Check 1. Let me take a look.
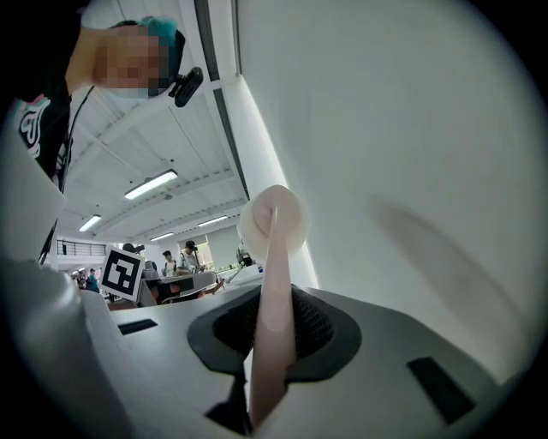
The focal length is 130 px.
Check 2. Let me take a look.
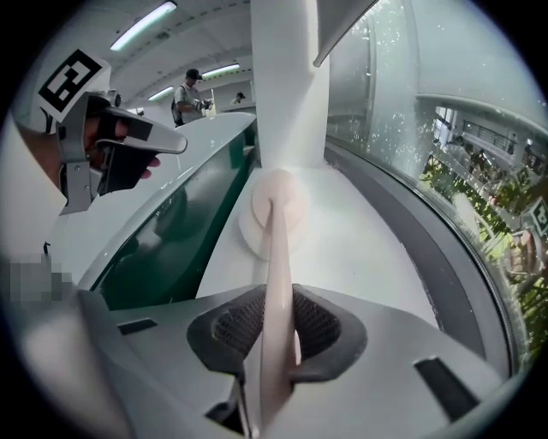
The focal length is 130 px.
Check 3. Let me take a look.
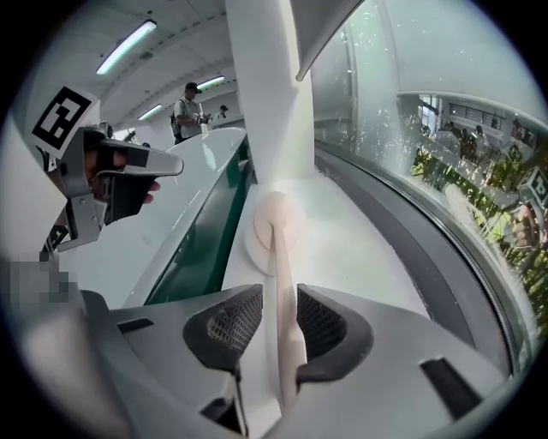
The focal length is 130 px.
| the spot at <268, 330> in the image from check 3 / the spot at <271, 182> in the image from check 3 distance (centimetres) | 40 |
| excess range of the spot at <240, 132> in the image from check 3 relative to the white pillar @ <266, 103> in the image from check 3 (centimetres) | 33 |
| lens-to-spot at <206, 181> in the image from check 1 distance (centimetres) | 201 |
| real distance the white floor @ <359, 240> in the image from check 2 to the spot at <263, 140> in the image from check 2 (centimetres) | 36 |
